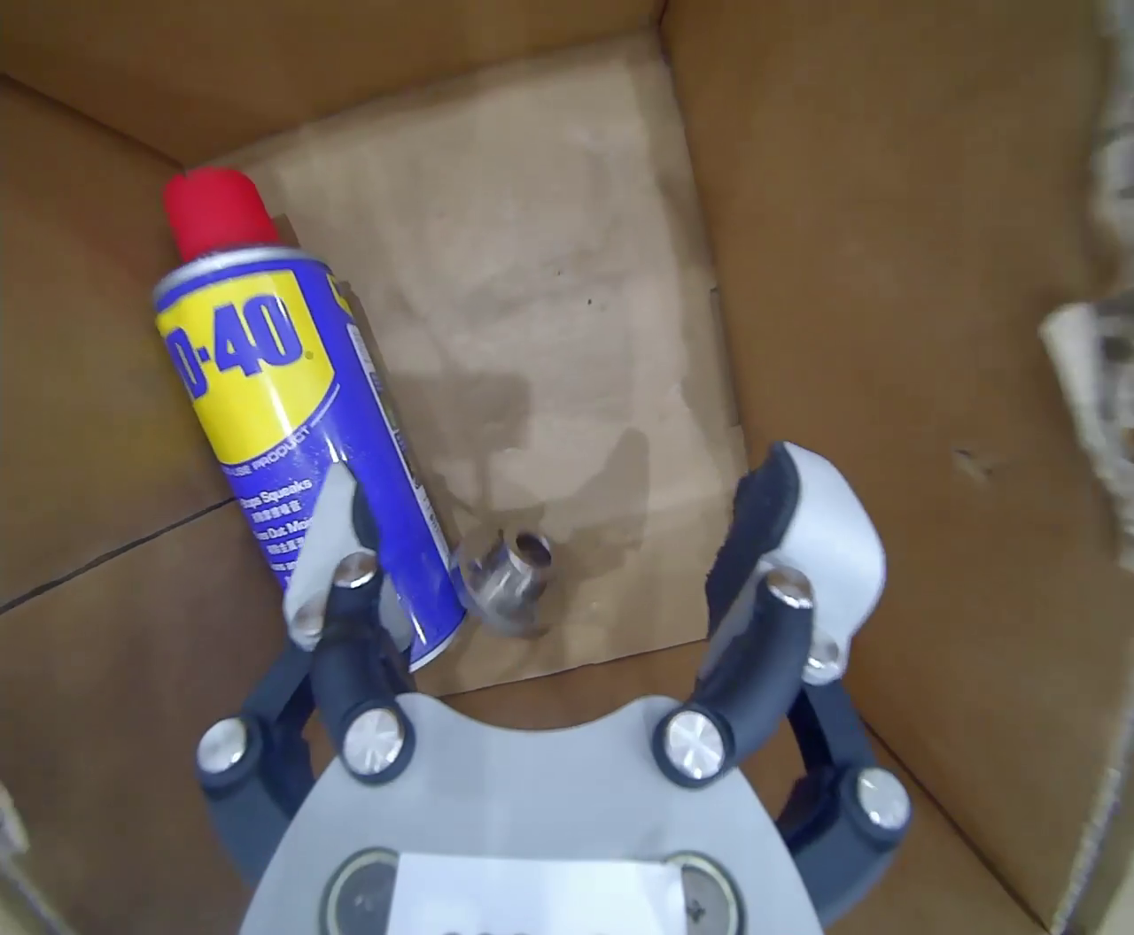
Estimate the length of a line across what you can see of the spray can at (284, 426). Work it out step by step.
Actual size ~ 6.0 cm
Opposite edges: (217, 458), (381, 383)
Apparent size = sqrt((381 - 217)**2 + (458 - 383)**2) = 180 px
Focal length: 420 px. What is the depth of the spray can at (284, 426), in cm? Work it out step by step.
Depth = focal length * actual size / apparent size = 420 * 6.0 / 180 = 14.0 cm
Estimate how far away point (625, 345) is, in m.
0.195
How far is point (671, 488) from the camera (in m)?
0.209
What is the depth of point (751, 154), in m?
0.138
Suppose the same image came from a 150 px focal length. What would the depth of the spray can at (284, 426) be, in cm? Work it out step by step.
Depth = focal length * actual size / apparent size = 150 * 6.0 / 180 = 5.0 cm
